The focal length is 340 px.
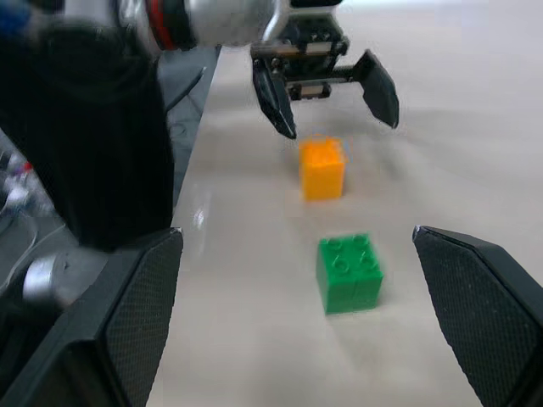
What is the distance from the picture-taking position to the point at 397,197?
0.26 metres

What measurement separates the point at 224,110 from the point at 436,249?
34.3 cm

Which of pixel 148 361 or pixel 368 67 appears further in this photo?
pixel 368 67

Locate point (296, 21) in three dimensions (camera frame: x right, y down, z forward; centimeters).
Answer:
(2.2, -13.5, 24.9)

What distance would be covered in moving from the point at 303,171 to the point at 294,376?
0.14 m

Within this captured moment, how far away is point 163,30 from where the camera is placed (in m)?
0.27

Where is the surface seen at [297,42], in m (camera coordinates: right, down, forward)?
(0.022, -0.118, 0.245)

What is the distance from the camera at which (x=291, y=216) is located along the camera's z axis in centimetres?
25.7

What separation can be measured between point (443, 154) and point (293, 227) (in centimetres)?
15.4

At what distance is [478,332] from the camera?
0.07 m

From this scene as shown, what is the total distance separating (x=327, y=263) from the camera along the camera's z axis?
18.4 cm

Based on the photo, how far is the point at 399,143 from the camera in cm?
30.7

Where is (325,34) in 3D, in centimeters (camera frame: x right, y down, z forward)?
(4.3, -12.5, 24.8)

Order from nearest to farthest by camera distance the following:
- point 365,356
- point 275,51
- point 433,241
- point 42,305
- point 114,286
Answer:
point 114,286
point 433,241
point 365,356
point 275,51
point 42,305

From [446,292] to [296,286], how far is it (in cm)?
13.7

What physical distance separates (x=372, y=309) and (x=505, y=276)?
0.14m

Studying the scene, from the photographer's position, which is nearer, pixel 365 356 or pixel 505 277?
pixel 505 277

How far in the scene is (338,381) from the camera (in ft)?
0.56

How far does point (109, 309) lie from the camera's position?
2.36 inches

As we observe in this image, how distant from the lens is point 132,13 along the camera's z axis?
268 millimetres

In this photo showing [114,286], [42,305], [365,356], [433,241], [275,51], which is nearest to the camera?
[114,286]

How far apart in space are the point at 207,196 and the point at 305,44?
0.458 ft

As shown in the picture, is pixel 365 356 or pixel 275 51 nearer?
pixel 365 356
